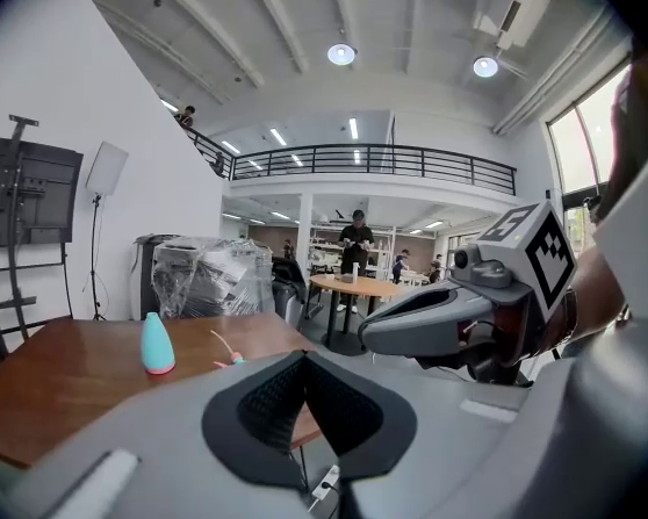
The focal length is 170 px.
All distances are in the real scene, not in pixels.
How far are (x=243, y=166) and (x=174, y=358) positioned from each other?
5102mm

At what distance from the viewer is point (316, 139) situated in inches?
182.90

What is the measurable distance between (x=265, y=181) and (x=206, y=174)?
2.102m

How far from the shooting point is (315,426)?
9.82 inches

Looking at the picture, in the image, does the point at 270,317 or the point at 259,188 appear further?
the point at 259,188

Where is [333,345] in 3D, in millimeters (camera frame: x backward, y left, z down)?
(-1754, -118, 917)

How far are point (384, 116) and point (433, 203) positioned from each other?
8.526ft

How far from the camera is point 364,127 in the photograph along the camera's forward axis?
4219 mm

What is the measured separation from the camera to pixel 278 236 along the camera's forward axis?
5440 mm

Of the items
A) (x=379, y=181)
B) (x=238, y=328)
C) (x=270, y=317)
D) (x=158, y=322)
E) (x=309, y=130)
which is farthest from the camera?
(x=309, y=130)

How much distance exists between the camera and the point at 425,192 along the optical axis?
3.322 m

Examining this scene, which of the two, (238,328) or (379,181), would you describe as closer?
(238,328)

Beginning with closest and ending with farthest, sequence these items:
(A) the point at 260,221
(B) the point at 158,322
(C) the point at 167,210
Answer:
(B) the point at 158,322
(C) the point at 167,210
(A) the point at 260,221

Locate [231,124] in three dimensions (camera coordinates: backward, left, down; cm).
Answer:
(-371.7, 242.2, -374.2)

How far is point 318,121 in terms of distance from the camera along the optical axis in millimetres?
4069

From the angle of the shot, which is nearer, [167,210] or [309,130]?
[167,210]

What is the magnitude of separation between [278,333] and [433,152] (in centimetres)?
459.4

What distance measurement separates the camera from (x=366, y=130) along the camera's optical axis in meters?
4.325

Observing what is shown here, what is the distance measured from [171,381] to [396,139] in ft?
16.259

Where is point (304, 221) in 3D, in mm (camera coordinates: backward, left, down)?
(-3861, 422, -866)

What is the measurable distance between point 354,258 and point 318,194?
212.8 centimetres

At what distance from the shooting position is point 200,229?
196.8 cm

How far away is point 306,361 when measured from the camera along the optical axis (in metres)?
0.098
